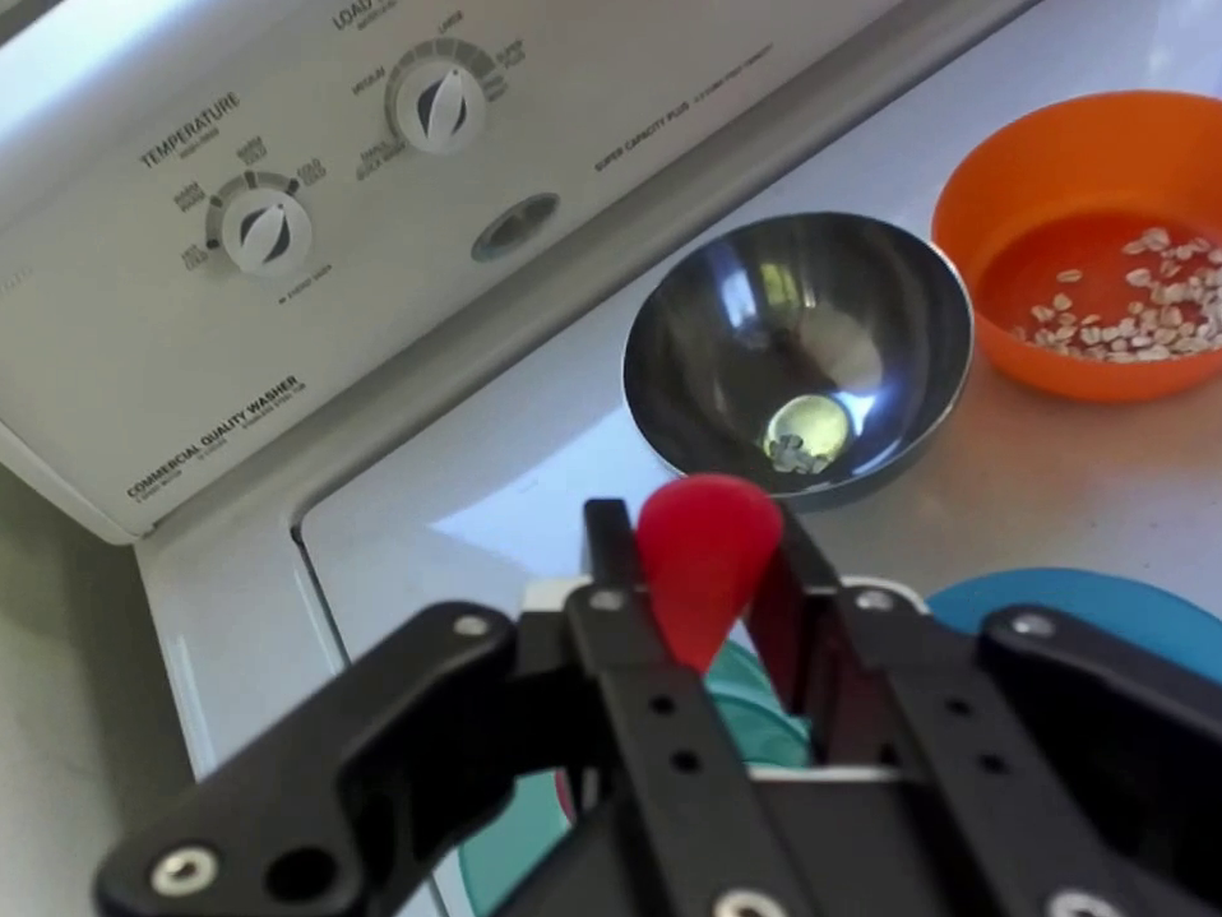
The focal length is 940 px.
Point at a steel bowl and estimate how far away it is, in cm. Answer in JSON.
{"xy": [802, 333], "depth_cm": 36.5}
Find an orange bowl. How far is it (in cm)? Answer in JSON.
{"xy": [1120, 163], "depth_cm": 35.8}
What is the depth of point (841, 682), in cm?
12.0
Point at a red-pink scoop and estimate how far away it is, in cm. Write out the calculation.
Pixel: (712, 520)
Edges: (637, 532), (754, 592)
Size in the image = √((754 − 637)² + (592 − 532)²) = 131 px
True size ≈ 2.2 cm
Distance from the camera = focal length × true size / size in the image = 940 × 2.2 / 131 = 15.8 cm
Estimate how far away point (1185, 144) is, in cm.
34.2
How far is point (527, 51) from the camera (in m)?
0.410
